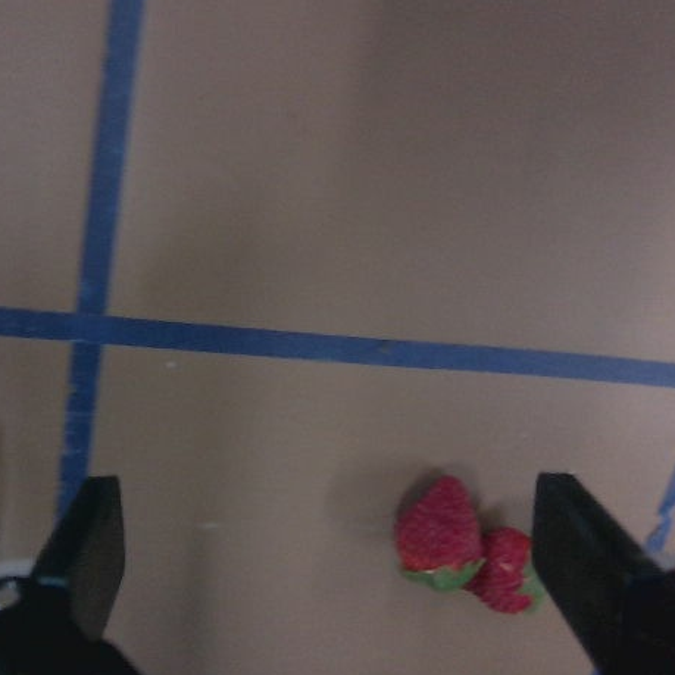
the strawberry at x=438, y=546 camera distance: 0.24 meters
the strawberry at x=438, y=546 breadth: 0.03 meters
